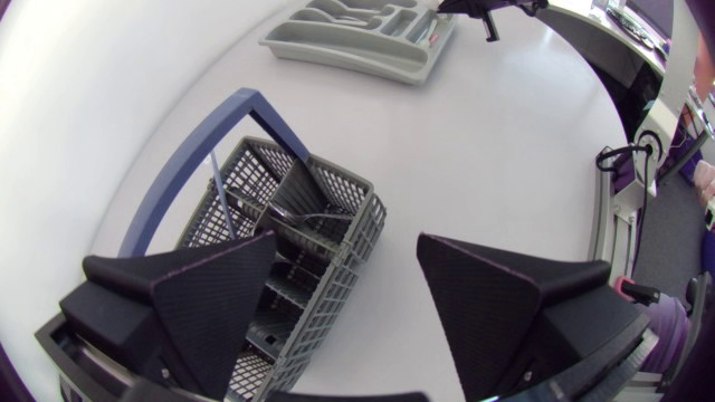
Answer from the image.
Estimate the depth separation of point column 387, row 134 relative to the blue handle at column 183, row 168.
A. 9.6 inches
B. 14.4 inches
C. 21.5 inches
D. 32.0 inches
A. 9.6 inches
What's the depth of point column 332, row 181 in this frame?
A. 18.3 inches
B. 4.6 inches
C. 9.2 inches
C. 9.2 inches
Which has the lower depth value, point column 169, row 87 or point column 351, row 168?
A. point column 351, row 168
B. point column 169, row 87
A. point column 351, row 168
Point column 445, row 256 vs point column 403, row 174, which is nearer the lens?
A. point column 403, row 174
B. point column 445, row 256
B. point column 445, row 256
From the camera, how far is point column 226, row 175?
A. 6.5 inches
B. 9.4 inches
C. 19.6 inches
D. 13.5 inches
B. 9.4 inches
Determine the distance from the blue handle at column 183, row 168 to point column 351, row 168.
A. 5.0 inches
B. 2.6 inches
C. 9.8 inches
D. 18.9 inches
C. 9.8 inches
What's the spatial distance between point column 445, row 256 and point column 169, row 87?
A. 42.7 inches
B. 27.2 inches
B. 27.2 inches
